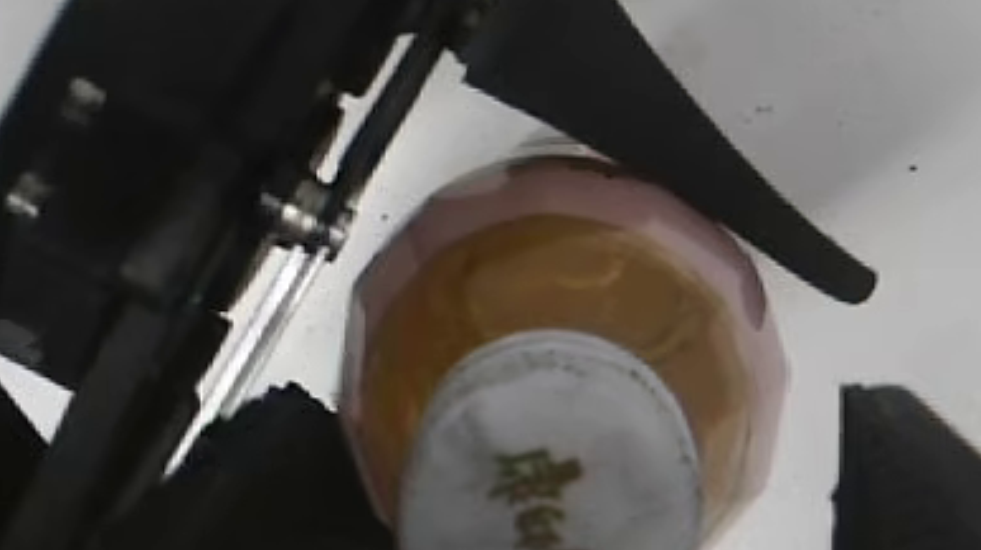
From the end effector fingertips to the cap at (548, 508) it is 15 millimeters.
